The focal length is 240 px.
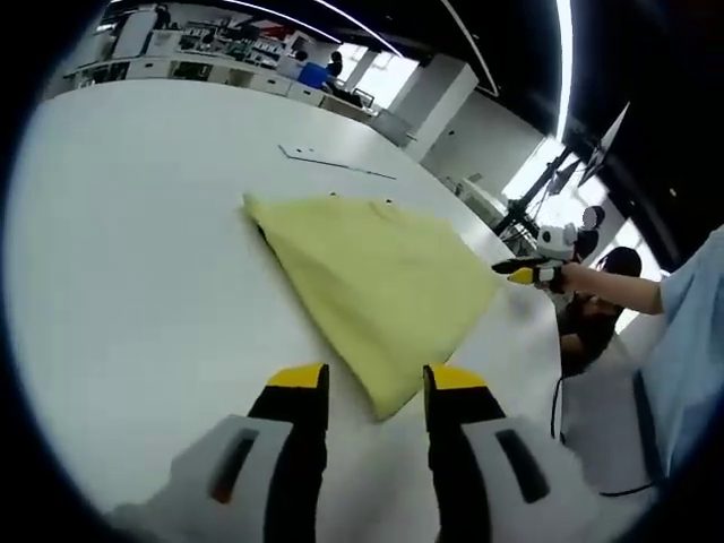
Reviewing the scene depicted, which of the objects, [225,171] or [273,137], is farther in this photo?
[273,137]

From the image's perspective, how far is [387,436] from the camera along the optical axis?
0.120 metres

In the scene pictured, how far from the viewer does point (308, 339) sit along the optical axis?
0.144 metres

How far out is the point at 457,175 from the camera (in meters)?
4.446

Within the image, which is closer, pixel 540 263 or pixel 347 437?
pixel 347 437

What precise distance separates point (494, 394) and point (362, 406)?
15.5 centimetres

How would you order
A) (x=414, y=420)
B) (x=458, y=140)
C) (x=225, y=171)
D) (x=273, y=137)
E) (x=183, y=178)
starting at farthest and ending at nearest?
1. (x=458, y=140)
2. (x=273, y=137)
3. (x=225, y=171)
4. (x=183, y=178)
5. (x=414, y=420)

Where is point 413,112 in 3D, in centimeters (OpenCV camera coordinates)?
(73.1, -276.4, 362.0)

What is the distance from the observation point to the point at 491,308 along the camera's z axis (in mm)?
327

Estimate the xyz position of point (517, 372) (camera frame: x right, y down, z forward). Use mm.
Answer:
(187, 138, 244)

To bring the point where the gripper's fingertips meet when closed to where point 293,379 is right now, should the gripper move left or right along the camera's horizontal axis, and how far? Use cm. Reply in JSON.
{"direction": "left", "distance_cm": 3.2}

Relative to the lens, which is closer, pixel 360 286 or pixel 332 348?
pixel 332 348

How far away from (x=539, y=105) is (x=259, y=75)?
4.365 m

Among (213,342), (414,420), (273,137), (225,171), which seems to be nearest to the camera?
(213,342)

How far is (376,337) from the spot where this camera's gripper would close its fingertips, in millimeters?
42

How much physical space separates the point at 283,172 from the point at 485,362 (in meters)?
0.335

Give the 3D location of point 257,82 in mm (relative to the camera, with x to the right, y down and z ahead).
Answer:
(-995, -1583, 1410)

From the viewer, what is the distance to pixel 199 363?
94 mm

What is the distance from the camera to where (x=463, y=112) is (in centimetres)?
403.1

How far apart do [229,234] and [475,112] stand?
5.399m

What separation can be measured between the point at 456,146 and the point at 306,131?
481.7 cm

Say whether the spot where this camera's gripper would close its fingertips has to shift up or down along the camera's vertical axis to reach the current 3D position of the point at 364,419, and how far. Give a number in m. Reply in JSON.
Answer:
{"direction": "down", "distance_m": 0.042}

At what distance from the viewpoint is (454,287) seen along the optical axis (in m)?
0.283

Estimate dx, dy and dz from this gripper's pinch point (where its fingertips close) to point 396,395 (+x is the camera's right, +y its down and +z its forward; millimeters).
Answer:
(18, 36, 17)

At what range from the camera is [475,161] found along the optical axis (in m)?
4.168

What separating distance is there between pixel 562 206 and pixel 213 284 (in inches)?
192.35

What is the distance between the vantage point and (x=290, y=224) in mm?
199
